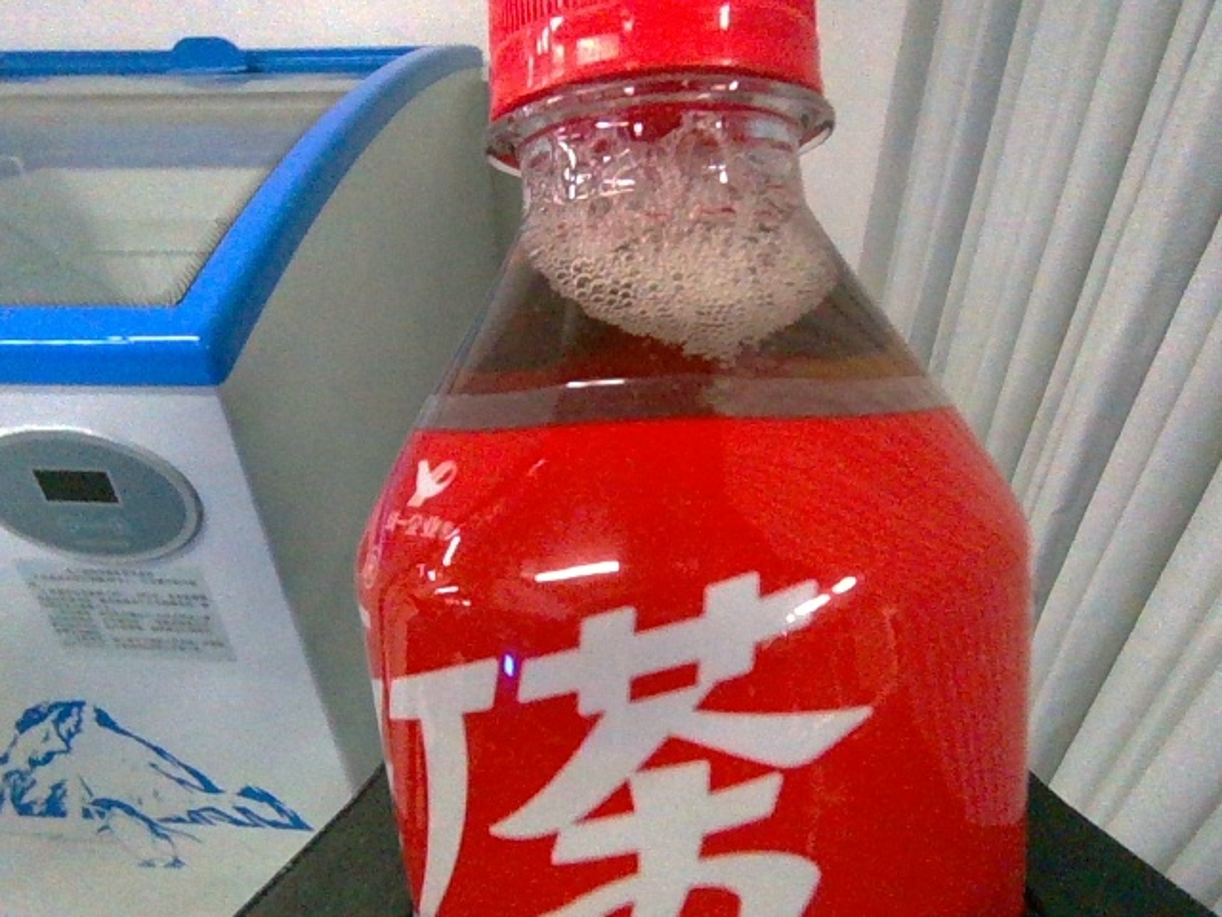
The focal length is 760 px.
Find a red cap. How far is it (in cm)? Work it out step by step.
Position in the image: (548, 46)
Opposite edges: (492, 59), (818, 52)
Size in the image = √((818 - 492)² + (59 - 52)²) = 326 px
Physical size ≈ 3.3 cm
Depth = focal length · physical size / size in the image = 760 · 3.3 / 326 = 7.7 cm
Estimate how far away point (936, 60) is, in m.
0.57
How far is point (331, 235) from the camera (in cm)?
41.5
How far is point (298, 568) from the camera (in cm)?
39.0
